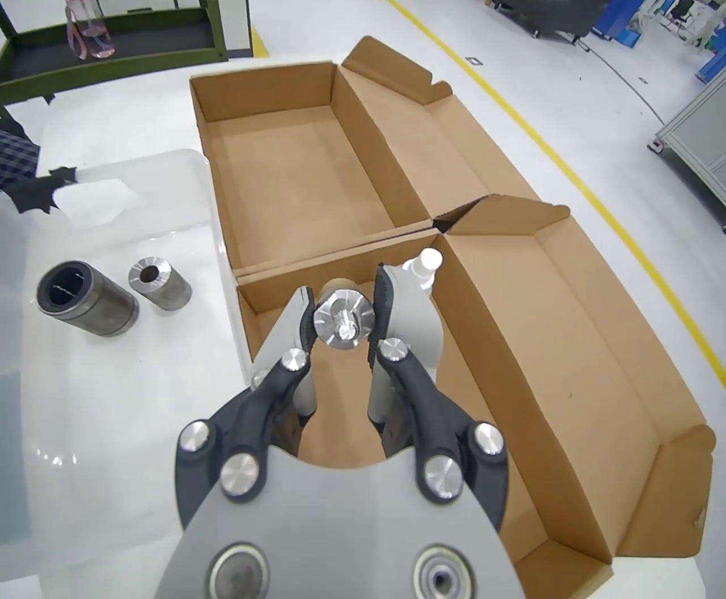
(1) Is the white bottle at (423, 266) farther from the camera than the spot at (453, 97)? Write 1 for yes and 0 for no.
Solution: 0
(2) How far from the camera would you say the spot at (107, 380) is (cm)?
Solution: 25.5cm from the camera.
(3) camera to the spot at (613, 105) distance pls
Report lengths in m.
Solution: Estimated at 2.096m.
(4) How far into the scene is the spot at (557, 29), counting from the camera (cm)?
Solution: It's roughly 240.1cm from the lens.
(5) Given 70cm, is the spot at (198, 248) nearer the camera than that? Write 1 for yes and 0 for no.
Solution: 1
